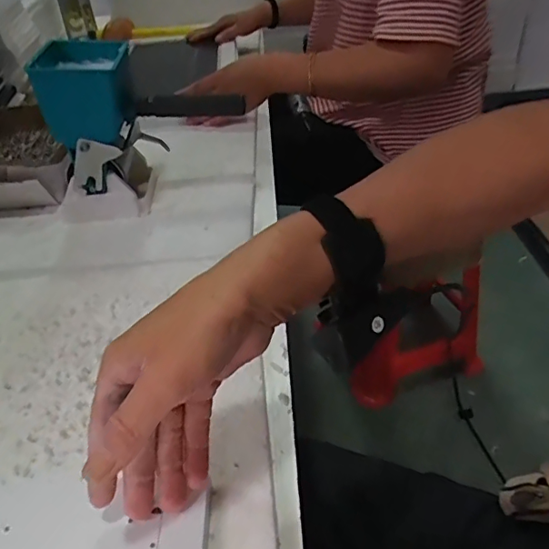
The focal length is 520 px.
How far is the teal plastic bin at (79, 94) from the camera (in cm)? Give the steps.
Edge pixels: (73, 39), (73, 150)
Physical span ≈ 12.9 cm
Apparent span = 150 − 39 = 111 px
Distance from the camera = focal length × physical span / apparent span = 520 × 12.9 / 111 = 60.4 cm
